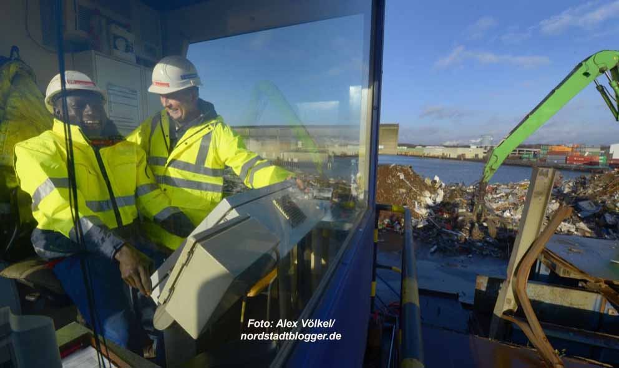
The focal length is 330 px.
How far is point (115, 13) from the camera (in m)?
1.870
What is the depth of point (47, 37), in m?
1.546
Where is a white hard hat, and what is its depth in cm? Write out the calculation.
Location: (70, 85)
Endpoints: (45, 92), (93, 82)
Apparent size = sqrt((93 - 45)**2 + (92 - 82)**2) = 49 px
Actual size ~ 24.0 cm
Distance from the camera = focal length * actual size / apparent size = 330 * 24.0 / 49 = 161.6 cm
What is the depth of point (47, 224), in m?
2.117
